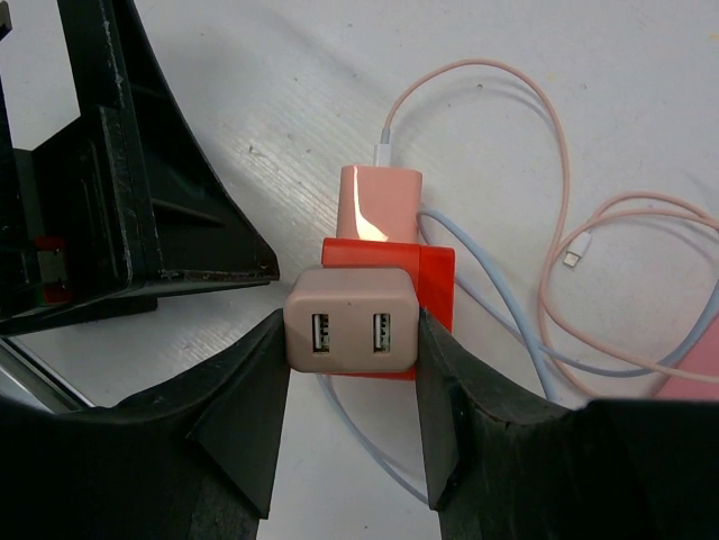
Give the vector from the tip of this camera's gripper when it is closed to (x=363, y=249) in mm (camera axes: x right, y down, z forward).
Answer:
(3, -27, 43)

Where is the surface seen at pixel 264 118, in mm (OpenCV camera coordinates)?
(-62, -89, 261)

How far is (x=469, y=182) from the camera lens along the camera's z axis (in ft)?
0.847

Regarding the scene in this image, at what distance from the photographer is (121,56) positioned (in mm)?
126

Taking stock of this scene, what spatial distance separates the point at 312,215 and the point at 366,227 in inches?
1.96

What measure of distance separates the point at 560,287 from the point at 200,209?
195mm

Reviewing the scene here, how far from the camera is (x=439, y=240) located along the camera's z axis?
253 millimetres

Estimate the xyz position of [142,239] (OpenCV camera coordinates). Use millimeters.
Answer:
(-62, -8, 121)

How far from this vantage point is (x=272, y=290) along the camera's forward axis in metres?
0.247

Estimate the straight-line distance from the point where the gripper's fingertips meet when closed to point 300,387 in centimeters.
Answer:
10.8

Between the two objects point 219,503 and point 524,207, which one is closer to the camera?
point 219,503

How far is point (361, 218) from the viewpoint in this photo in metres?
0.217

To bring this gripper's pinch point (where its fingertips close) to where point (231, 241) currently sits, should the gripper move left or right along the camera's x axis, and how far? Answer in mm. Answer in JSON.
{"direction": "left", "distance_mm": 48}

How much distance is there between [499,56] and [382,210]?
0.136 m

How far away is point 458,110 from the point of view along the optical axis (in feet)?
0.866

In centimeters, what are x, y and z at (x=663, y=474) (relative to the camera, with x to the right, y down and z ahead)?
(2.0, 1.4, 3.0)

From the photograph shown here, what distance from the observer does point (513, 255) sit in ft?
0.829

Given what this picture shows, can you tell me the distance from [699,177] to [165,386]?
30.6 cm

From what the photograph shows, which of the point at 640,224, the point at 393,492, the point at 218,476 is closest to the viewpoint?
the point at 218,476

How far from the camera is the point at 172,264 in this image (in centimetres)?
14.4

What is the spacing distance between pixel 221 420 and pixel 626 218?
258 mm

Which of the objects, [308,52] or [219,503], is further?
[308,52]

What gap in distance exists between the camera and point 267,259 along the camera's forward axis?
0.627 ft

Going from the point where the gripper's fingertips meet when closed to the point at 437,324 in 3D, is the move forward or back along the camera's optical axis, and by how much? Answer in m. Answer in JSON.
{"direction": "back", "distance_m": 0.020}

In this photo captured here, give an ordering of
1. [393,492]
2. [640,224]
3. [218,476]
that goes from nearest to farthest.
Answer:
1. [218,476]
2. [393,492]
3. [640,224]

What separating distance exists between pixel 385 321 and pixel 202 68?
21.9 centimetres

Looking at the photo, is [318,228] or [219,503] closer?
[219,503]
